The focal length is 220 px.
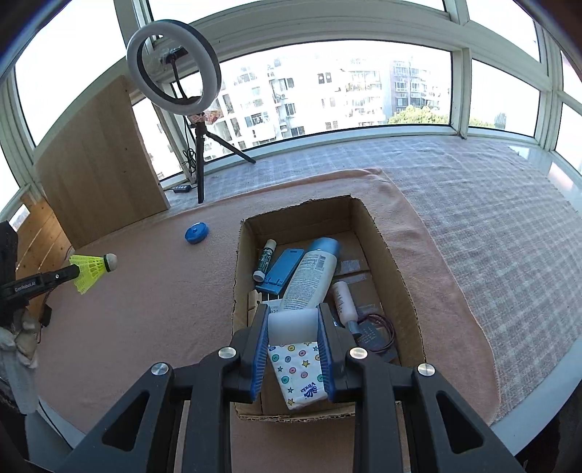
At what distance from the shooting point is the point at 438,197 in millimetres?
364

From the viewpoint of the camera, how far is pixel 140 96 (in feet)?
1.284

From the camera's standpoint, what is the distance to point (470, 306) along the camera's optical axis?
22.2cm

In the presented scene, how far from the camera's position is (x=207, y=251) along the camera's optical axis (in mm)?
386

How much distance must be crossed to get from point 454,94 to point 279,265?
0.793 meters

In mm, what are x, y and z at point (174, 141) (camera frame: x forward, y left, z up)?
(499, 323, 305)

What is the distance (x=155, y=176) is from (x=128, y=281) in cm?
28.2

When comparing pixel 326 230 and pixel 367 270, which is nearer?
pixel 367 270

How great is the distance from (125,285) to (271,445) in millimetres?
414

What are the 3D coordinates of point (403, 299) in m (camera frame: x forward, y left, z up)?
(0.198, -0.110, -0.046)

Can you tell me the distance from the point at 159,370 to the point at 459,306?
1.019ft

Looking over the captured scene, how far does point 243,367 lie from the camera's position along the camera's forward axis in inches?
2.91

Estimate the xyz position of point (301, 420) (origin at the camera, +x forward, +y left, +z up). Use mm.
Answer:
(141, -7, -132)

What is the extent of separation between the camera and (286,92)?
0.506 meters

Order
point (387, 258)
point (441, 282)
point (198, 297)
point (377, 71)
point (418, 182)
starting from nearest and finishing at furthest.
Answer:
point (387, 258) < point (441, 282) < point (198, 297) < point (418, 182) < point (377, 71)

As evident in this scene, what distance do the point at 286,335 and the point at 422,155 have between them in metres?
0.586

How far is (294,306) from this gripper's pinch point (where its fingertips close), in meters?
0.103

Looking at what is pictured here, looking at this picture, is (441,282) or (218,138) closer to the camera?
(441,282)

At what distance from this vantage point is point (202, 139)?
1.519 feet

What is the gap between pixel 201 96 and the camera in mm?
343

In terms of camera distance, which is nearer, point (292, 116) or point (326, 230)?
point (326, 230)

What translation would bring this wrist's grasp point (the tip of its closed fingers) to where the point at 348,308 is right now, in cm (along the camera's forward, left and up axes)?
(10.8, -6.1, -2.5)

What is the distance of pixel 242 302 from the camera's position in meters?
0.244

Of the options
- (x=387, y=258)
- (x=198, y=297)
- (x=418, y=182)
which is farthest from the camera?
(x=418, y=182)

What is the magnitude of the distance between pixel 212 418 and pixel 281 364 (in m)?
0.169

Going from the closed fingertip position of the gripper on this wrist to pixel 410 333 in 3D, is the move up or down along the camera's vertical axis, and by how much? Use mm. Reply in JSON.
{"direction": "down", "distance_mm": 40}

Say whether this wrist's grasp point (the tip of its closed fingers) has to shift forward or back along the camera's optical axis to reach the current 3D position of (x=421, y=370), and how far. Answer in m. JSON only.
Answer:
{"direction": "back", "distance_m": 0.066}
